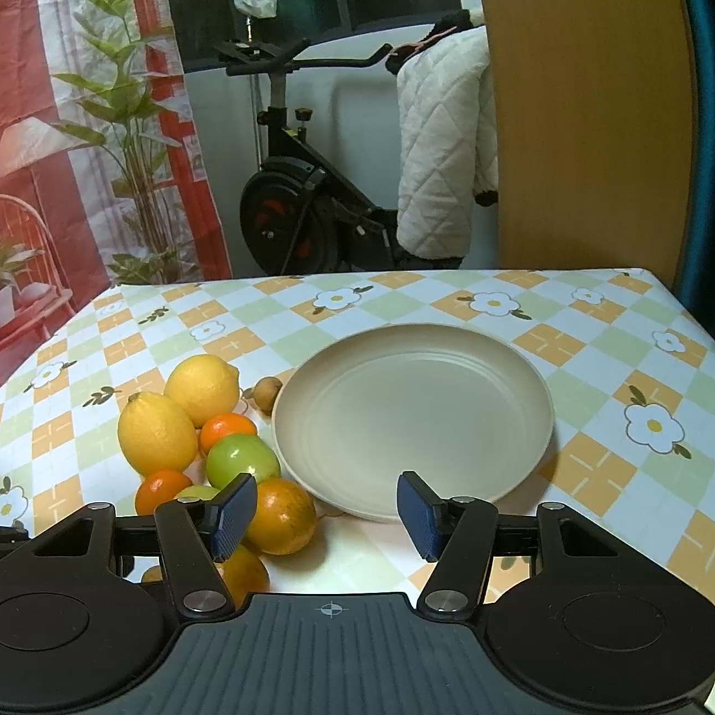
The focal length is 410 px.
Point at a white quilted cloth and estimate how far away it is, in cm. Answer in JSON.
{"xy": [444, 88], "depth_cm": 60.5}
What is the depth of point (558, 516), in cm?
8.2
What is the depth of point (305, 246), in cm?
135.4
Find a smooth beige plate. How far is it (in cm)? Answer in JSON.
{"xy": [444, 403], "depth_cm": 30.4}
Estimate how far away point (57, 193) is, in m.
0.774
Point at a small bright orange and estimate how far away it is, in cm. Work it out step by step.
Pixel: (230, 423)
Edge pixels: (199, 439), (250, 420)
Apparent size = sqrt((250 - 199)**2 + (439 - 420)**2) = 54 px
Physical size ~ 4.0 cm
Distance from the camera = focal length * physical size / apparent size = 410 * 4.0 / 54 = 30.4 cm
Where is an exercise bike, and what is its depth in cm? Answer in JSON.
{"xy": [304, 216], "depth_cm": 125.2}
